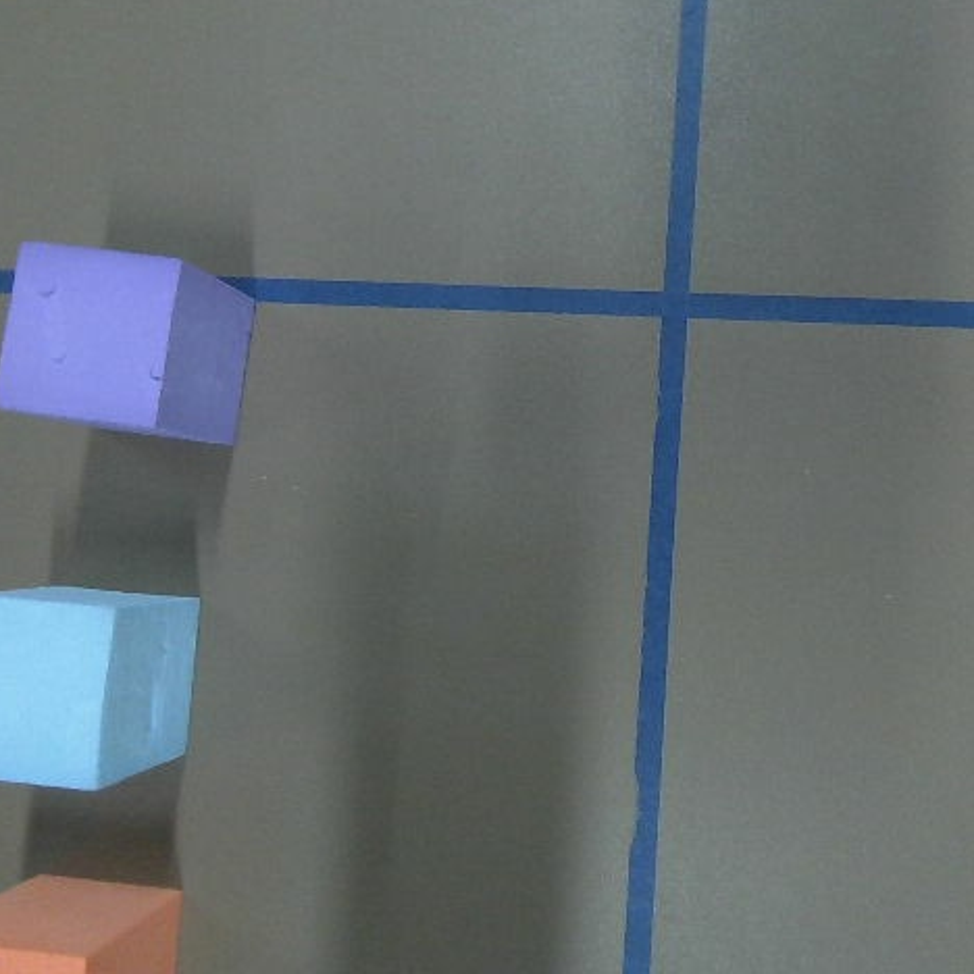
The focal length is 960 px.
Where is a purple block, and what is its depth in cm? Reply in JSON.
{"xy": [121, 340], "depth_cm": 33.2}
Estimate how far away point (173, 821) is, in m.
0.379
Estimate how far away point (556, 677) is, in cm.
36.9
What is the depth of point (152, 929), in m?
0.355
